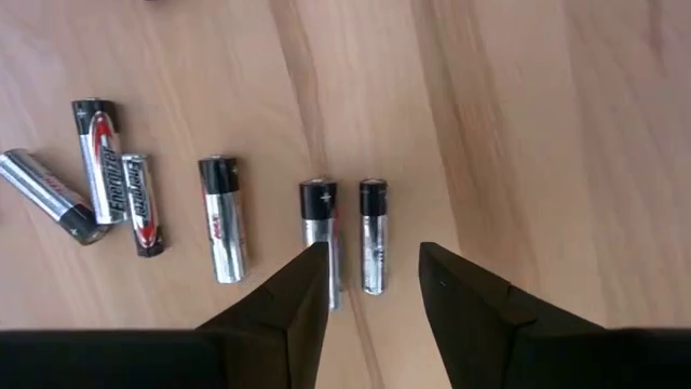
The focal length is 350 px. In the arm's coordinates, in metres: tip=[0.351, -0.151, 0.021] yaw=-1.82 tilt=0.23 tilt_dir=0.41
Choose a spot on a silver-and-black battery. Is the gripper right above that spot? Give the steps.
Silver-and-black battery: at (373, 185)
Spot straight below the gripper: (384, 238)
Offset right in the image ≈ -0.004 m
Offset up in the image ≈ 0.021 m
Image right, in the arm's axes = (cos(yaw), sin(yaw)) = (cos(-1.82), sin(-1.82)) = (-0.247, -0.969)
Image up, in the arm's axes = (-sin(yaw), cos(yaw)) = (0.969, -0.247)
Move = offset right · image right + offset up · image up = -0.004 · (-0.247, -0.969) + 0.021 · (0.969, -0.247) = (0.021, -0.001) m
Goal = tip + move = (0.351, -0.151) + (0.021, -0.001) = (0.372, -0.152) m
Length of the move = √(0.021² + (-0.001)²) = 0.021 m
Lined up (within 0.02 m)? 0.021 ≥ 0.02, so no
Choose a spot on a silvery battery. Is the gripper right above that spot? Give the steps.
Silvery battery: at (94, 111)
Spot straight below the gripper: (384, 238)
Offset right in the image ≈ -0.111 m
Offset up in the image ≈ 0.048 m
Image right, in the arm's axes = (cos(yaw), sin(yaw)) = (cos(-1.82), sin(-1.82)) = (-0.247, -0.969)
Image up, in the arm's axes = (-sin(yaw), cos(yaw)) = (0.969, -0.247)
Move = offset right · image right + offset up · image up = -0.111 · (-0.247, -0.969) + 0.048 · (0.969, -0.247) = (0.074, 0.096) m
Goal = tip + move = (0.351, -0.151) + (0.074, 0.096) = (0.425, -0.055) m
Length of the move = √(0.074² + 0.096²) = 0.121 m
Lined up (within 0.02 m)? 0.121 ≥ 0.02, so no
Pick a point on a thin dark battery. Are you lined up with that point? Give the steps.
Thin dark battery: at (143, 211)
Spot straight below the gripper: (384, 238)
Offset right in the image ≈ -0.098 m
Offset up in the image ≈ 0.008 m
Image right, in the arm's axes = (cos(yaw), sin(yaw)) = (cos(-1.82), sin(-1.82)) = (-0.247, -0.969)
Image up, in the arm's axes = (-sin(yaw), cos(yaw)) = (0.969, -0.247)
Move = offset right · image right + offset up · image up = -0.098 · (-0.247, -0.969) + 0.008 · (0.969, -0.247) = (0.032, 0.093) m
Goal = tip + move = (0.351, -0.151) + (0.032, 0.093) = (0.383, -0.058) m
Length of the move = √(0.032² + 0.093²) = 0.098 m
Lined up (within 0.02 m)? 0.098 ≥ 0.02, so no
